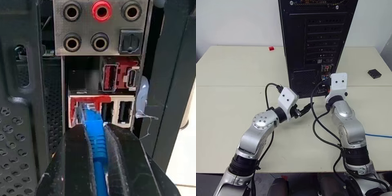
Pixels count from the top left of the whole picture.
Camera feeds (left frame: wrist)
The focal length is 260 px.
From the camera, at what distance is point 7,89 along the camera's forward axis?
0.117 m

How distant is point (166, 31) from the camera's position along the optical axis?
0.383 feet

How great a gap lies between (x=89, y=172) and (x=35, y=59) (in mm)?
64

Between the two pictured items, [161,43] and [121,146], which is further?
[161,43]

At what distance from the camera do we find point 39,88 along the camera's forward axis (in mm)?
120

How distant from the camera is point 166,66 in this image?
0.412ft

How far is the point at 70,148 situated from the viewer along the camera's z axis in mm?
74

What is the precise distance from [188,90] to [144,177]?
0.079m

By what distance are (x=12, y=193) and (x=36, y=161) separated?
0.103 ft

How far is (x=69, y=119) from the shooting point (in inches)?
5.37

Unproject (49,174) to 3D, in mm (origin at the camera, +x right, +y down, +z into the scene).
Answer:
(-13, 20, 68)

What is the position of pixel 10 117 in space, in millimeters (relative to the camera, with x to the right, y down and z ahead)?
(-43, 10, 124)

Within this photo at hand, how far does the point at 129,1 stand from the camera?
0.361 feet

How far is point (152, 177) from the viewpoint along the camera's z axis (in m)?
0.066

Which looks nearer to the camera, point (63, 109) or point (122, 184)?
point (122, 184)

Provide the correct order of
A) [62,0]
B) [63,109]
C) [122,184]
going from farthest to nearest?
1. [63,109]
2. [62,0]
3. [122,184]
